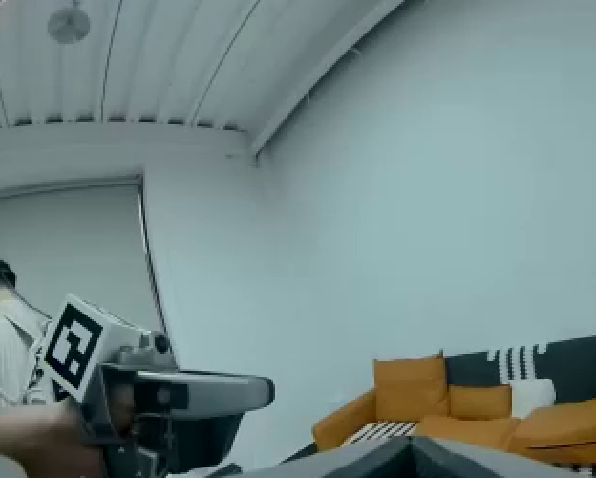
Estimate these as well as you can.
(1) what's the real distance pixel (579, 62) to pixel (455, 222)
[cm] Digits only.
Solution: 97.4
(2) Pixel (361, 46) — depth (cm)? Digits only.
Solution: 192.5
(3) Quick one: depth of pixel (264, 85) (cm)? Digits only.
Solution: 241.2
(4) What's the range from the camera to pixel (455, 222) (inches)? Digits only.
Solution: 52.3
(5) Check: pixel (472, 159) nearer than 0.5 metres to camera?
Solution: no
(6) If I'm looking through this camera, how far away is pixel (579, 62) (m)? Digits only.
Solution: 0.779
